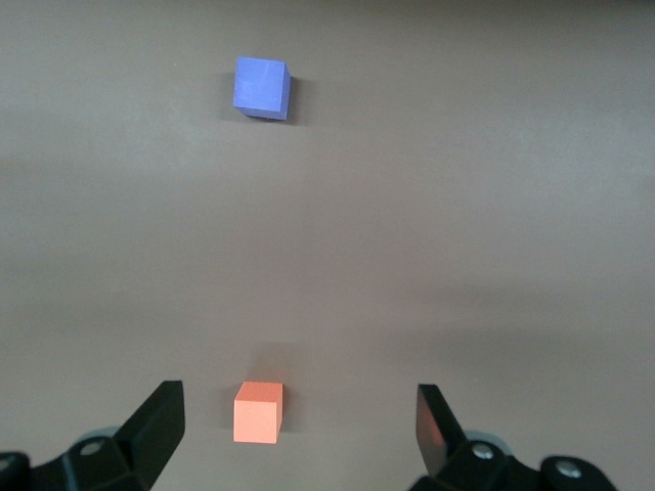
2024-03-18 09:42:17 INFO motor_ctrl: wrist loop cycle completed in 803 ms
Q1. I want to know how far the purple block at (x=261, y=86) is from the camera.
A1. Roughly 48.8 centimetres

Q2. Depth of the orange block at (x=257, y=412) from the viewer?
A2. Roughly 54.7 centimetres

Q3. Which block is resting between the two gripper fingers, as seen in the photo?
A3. The orange block is between the two gripper fingers.

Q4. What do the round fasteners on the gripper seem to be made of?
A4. Shiny metal.

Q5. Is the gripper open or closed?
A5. It is open.

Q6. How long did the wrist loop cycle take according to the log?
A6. The wrist loop cycle took 803 ms.

